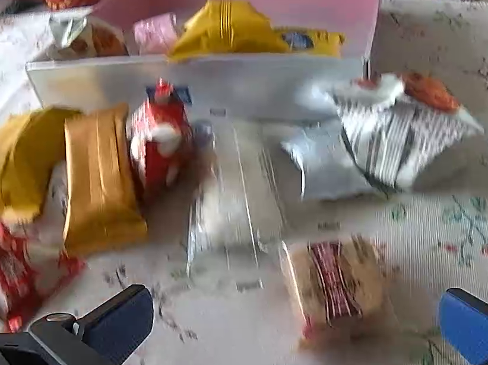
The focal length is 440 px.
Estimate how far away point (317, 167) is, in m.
0.224
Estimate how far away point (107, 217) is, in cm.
19.4
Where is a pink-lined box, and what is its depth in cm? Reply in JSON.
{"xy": [211, 86], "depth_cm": 26.1}
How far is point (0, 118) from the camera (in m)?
0.324
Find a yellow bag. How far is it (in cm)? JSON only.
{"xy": [14, 153], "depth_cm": 21.9}
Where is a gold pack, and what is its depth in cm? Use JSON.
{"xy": [99, 176], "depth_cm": 20.6}
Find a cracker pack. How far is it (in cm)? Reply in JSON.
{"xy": [333, 282], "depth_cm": 16.6}
